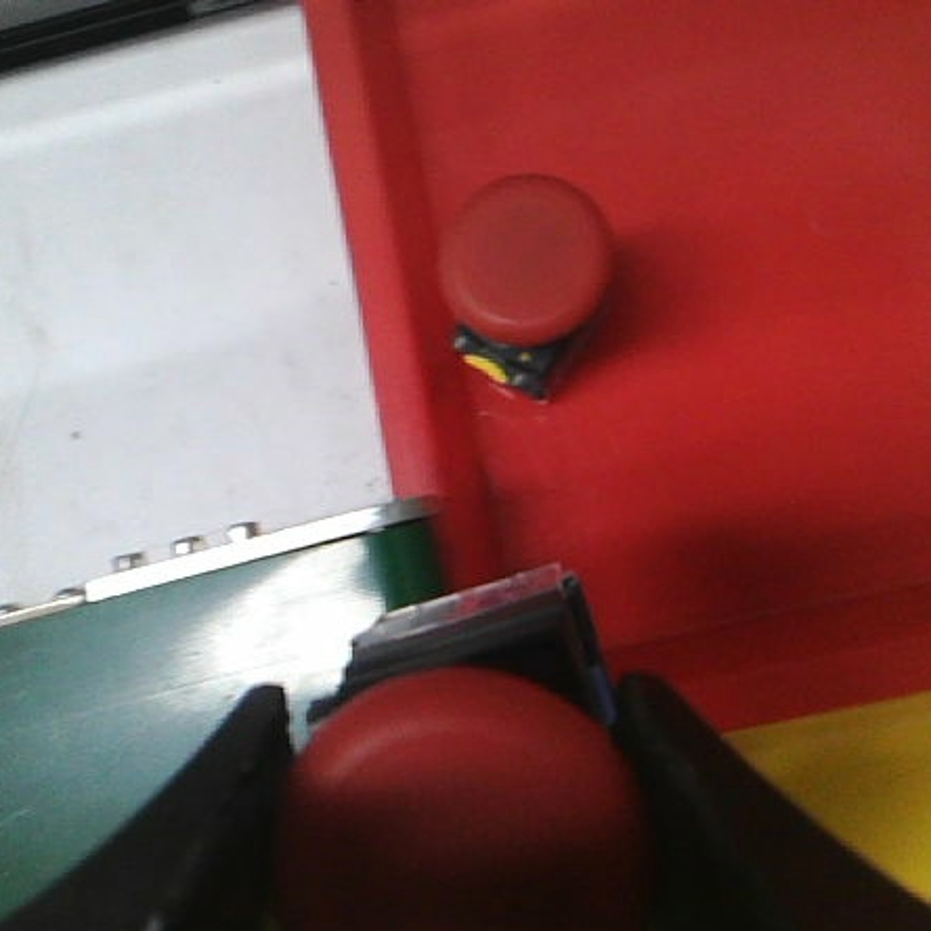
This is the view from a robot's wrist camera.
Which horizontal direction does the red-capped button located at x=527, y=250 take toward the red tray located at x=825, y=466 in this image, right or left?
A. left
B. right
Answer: B
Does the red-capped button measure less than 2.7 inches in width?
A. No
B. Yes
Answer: B
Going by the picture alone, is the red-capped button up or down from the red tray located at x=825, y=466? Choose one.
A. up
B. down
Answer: A
